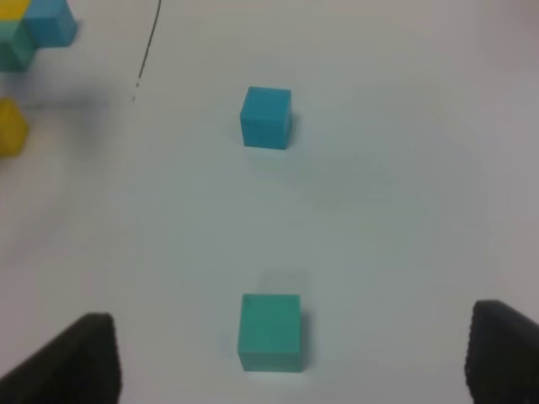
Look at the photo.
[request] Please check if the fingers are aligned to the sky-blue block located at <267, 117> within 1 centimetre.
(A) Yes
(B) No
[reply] B
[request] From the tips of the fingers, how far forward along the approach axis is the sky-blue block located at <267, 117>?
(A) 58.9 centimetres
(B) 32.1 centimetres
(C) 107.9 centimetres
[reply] B
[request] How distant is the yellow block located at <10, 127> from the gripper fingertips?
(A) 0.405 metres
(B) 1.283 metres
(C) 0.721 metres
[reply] A
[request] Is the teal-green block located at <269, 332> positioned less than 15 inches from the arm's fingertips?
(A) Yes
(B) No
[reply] A
